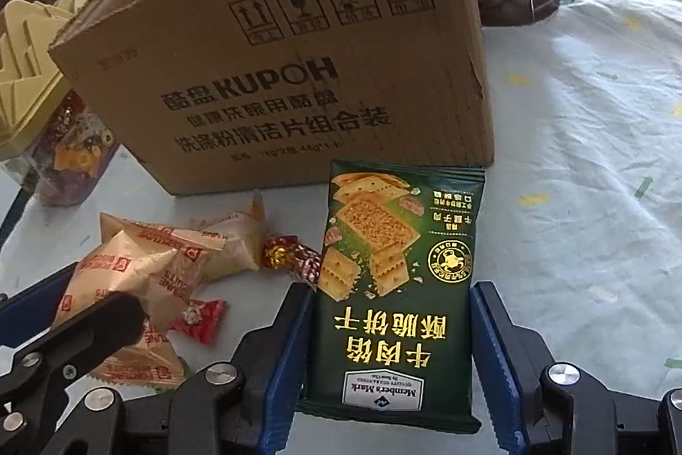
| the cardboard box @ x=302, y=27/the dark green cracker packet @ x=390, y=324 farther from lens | The cardboard box. |
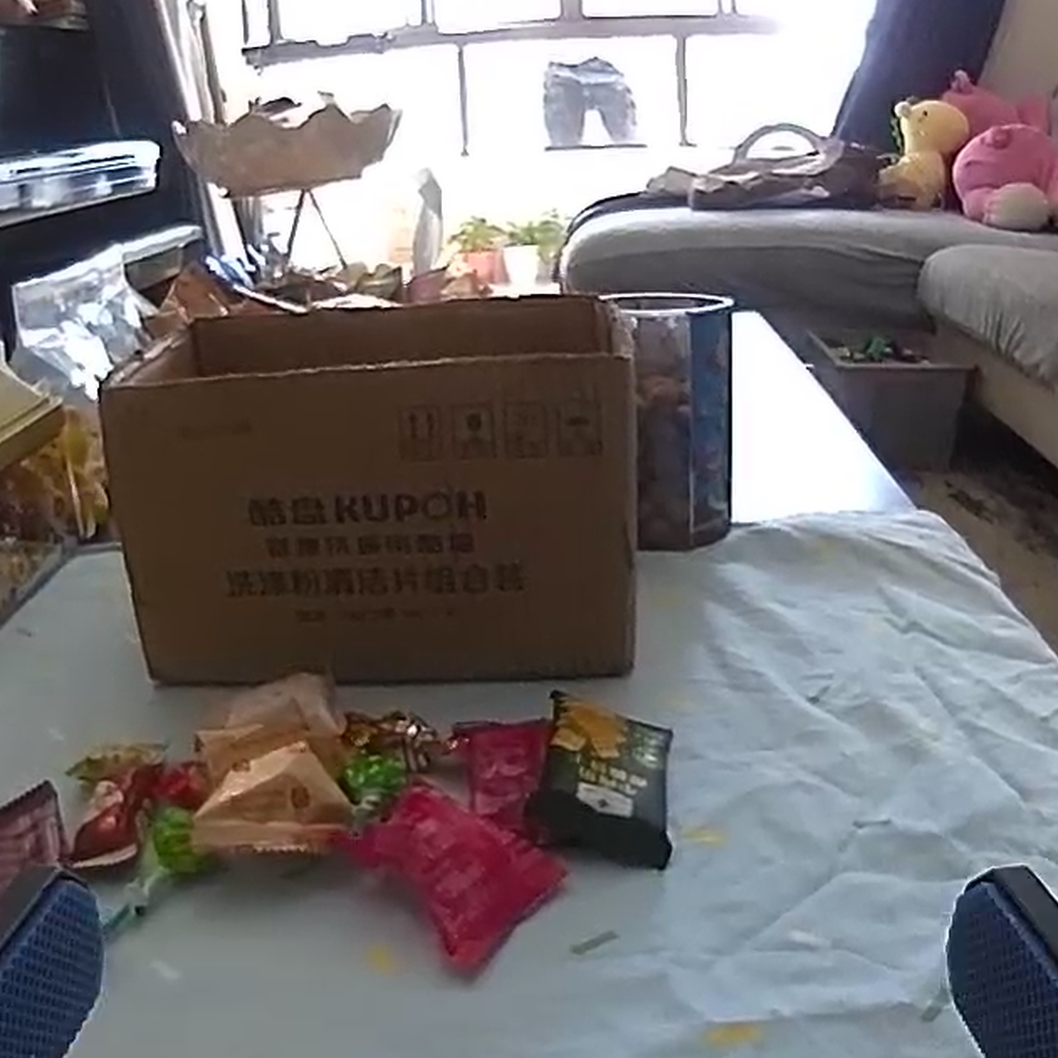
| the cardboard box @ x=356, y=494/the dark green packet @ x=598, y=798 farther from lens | The cardboard box. |
